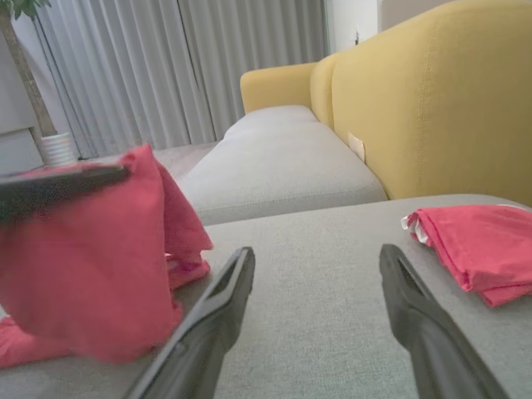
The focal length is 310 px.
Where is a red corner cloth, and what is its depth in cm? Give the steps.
Location: (83, 277)
Endpoints: (43, 211), (125, 361)
Size in pixels = √((125 − 43)² + (361 − 211)²) = 171 px
Physical size ≈ 12.0 cm
Distance from the camera = focal length × physical size / size in pixels = 310 × 12.0 / 171 = 21.8 cm
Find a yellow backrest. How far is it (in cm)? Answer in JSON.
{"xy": [448, 86], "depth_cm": 55.2}
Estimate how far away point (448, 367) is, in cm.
6.4
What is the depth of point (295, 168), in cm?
79.8
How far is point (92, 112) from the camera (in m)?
3.528
